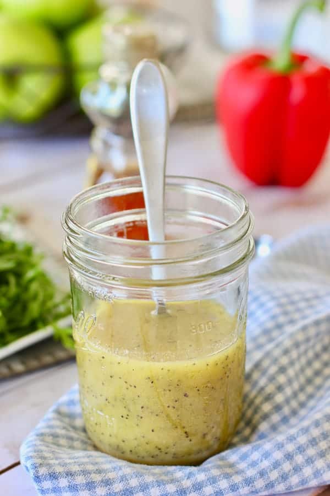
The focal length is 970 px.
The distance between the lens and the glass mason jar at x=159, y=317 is 44.6 centimeters.
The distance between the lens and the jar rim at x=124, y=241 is 41.6 centimeters.
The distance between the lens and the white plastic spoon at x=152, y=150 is 43.4 centimeters.
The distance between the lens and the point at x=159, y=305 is 44.5 centimeters.
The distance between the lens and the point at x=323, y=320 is 53.6 centimeters.
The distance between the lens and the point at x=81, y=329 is 46.0 centimeters.
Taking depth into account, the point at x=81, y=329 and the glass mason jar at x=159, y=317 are 4.0 centimeters apart.
